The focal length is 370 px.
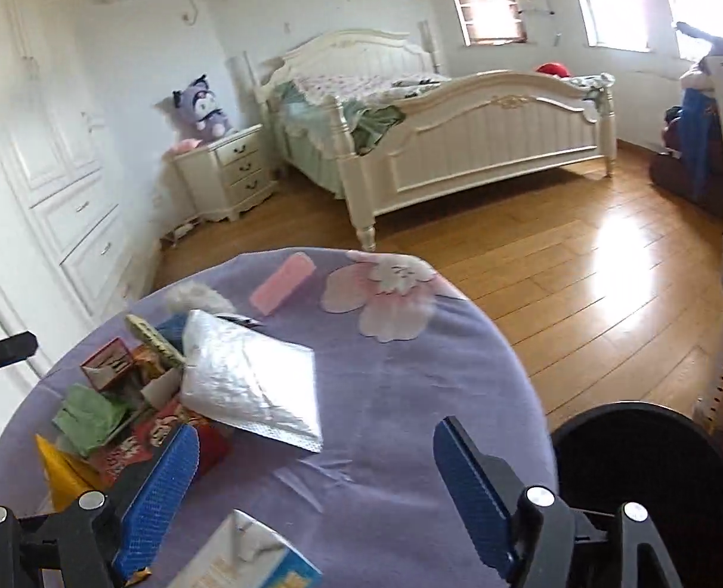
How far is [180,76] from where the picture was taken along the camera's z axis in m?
2.250

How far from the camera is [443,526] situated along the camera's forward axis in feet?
0.490

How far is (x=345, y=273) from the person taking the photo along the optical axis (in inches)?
13.83

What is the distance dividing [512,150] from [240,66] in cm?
239.8

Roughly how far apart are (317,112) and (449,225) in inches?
35.67

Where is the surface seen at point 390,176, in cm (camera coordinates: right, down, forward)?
(13.1, -49.8, 151.1)

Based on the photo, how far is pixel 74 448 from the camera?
23.2 centimetres

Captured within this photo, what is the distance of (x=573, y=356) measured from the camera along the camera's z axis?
891mm

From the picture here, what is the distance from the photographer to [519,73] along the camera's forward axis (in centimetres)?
145.2

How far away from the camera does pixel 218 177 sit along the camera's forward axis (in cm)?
230.5

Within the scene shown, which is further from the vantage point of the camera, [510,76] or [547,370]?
[510,76]

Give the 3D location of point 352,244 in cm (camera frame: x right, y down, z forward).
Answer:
(-4.0, -22.8, 168.3)

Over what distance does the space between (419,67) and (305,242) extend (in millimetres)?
2556

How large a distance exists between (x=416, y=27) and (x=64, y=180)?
3385mm

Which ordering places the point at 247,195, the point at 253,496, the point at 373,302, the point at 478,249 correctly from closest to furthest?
the point at 253,496 < the point at 373,302 < the point at 478,249 < the point at 247,195

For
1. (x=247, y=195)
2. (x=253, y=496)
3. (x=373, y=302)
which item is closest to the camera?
(x=253, y=496)

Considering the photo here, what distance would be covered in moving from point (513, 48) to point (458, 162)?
8.064 feet

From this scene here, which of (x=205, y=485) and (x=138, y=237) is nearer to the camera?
(x=205, y=485)

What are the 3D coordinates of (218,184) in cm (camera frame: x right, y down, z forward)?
(-96.6, -77.9, 234.1)

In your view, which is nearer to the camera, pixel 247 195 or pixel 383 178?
pixel 383 178

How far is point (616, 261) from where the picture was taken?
1.202 m

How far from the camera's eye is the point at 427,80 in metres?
2.771

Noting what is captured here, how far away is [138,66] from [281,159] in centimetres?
144.8
